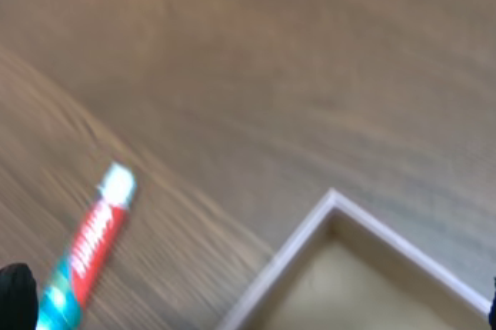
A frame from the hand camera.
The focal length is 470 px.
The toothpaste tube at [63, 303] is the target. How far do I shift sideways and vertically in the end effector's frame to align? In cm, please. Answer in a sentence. The alignment correction needed for the toothpaste tube at [63, 303] in the gripper's frame is 14cm to the left and 17cm down.
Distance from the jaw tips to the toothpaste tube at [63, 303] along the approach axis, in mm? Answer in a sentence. Projected onto the approach axis, the distance from the fingertips to the toothpaste tube at [63, 303] comes to 157mm.
